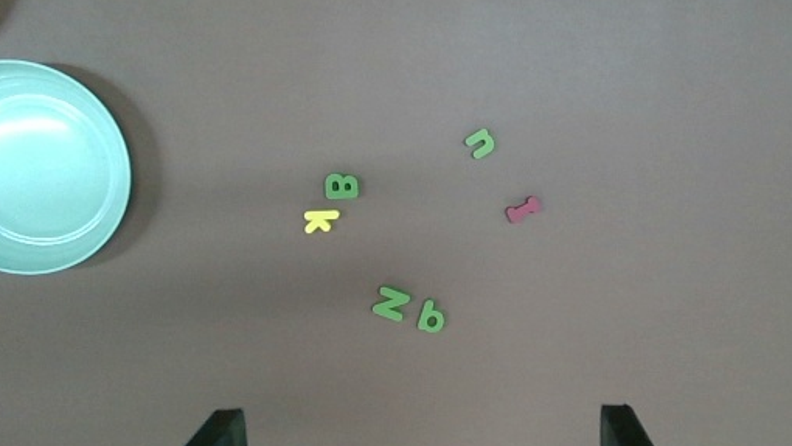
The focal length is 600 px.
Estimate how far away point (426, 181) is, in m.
0.59
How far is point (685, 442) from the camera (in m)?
0.65
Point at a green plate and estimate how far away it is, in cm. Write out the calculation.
Location: (45, 148)
Edges: (47, 67), (47, 272)
Size in pixels = 272 - 67 = 205 px
Physical size ≈ 19.1 cm
Depth = focal length · physical size / size in pixels = 600 · 19.1 / 205 = 55.9 cm
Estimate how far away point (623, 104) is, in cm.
58.9
